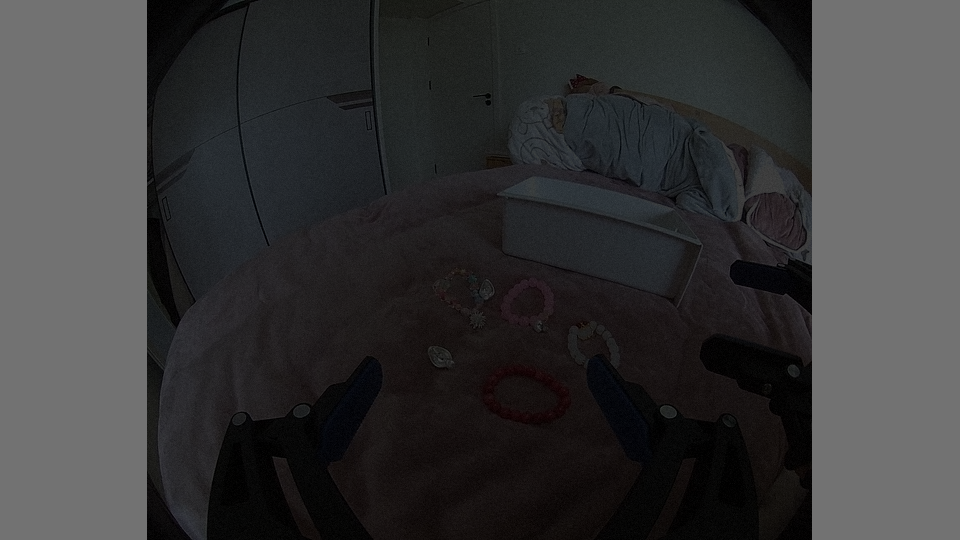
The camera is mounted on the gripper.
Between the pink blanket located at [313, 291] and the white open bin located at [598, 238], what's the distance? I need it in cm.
About 39.7 cm
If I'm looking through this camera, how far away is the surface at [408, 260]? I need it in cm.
About 37.1 cm
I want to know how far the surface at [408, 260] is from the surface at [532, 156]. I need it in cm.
About 89.5 cm
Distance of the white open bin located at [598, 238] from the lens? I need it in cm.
About 31.2 cm
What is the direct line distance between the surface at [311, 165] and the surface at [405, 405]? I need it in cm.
About 160.2 cm
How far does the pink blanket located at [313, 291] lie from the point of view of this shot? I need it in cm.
About 30.2 cm
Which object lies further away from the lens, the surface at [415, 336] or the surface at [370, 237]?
The surface at [370, 237]
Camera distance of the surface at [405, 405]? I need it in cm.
About 19.2 cm
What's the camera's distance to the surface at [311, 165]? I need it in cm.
About 115.9 cm
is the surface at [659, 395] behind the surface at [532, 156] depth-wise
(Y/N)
N
